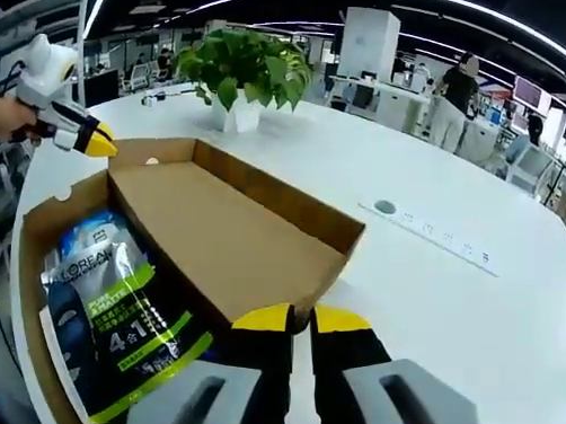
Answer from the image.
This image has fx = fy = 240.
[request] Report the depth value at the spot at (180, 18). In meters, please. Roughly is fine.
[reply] 4.52
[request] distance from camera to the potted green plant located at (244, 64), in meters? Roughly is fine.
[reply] 0.47
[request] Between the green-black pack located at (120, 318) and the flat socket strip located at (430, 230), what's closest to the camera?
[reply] green-black pack
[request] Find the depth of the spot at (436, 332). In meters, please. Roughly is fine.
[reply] 0.20
